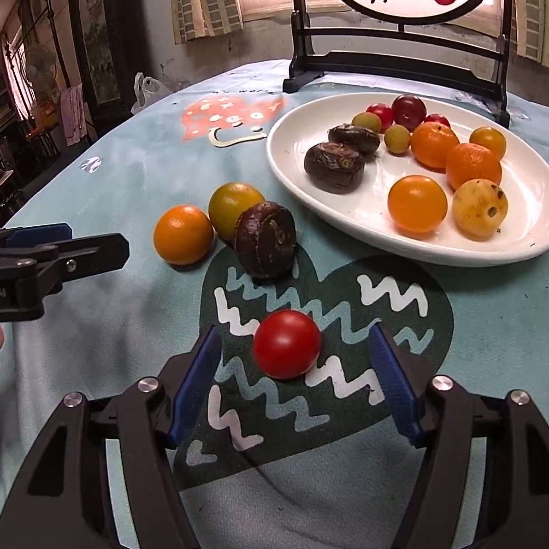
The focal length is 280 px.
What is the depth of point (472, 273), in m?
0.15
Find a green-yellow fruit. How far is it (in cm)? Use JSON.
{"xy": [232, 203], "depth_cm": 16.7}
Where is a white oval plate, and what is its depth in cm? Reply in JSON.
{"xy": [531, 236], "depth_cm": 14.4}
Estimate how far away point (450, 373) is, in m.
0.11
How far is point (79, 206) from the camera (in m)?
0.24
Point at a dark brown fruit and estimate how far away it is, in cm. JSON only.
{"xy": [265, 239], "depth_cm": 14.4}
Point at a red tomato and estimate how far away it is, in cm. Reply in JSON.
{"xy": [286, 345], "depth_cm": 11.1}
